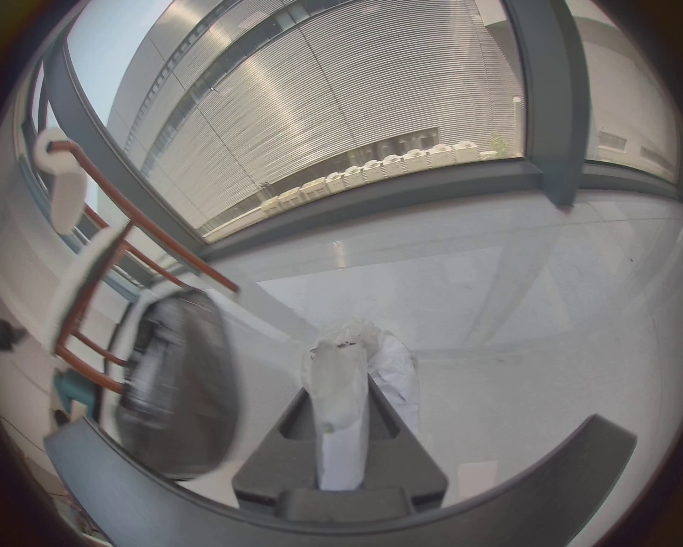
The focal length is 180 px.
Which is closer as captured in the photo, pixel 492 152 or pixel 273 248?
pixel 492 152

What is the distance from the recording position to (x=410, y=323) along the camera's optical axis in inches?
11.70

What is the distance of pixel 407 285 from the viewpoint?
341mm

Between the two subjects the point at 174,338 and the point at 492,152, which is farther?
the point at 492,152

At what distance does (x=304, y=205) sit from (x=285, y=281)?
0.280 m

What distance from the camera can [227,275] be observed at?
0.682m

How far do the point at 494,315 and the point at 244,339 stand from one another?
545mm

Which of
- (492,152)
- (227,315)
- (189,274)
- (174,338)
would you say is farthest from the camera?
(189,274)

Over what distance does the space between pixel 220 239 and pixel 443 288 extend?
970 millimetres

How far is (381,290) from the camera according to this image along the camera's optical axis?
0.359 m

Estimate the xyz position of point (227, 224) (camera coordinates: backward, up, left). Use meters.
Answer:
(-0.744, 0.224, 0.513)

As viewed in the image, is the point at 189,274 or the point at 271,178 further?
the point at 189,274

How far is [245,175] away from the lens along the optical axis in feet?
1.768

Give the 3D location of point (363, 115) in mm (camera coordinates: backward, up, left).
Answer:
(-363, 384, -53)

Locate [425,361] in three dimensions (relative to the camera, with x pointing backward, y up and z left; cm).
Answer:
(-25.1, -13.3, -12.8)

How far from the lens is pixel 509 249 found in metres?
0.281

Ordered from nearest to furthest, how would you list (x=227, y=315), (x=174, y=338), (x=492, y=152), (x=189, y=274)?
(x=174, y=338), (x=492, y=152), (x=227, y=315), (x=189, y=274)

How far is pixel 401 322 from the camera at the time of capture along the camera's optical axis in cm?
30.4

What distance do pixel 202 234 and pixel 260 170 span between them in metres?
0.591

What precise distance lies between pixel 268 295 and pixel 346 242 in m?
0.261

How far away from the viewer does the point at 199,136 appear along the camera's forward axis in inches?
16.56

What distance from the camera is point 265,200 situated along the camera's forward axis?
61.5cm

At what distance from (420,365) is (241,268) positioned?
661mm
